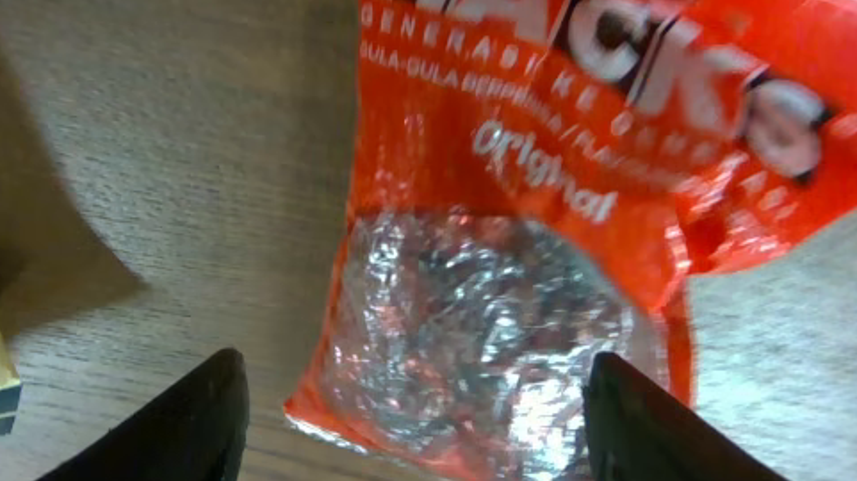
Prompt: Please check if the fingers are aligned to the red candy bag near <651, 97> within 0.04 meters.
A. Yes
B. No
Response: B

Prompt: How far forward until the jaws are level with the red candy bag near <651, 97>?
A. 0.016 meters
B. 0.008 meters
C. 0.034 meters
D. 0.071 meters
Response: C

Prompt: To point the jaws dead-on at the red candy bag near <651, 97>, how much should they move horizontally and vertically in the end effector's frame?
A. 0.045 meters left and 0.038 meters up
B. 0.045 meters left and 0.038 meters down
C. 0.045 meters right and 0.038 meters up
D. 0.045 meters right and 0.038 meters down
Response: C

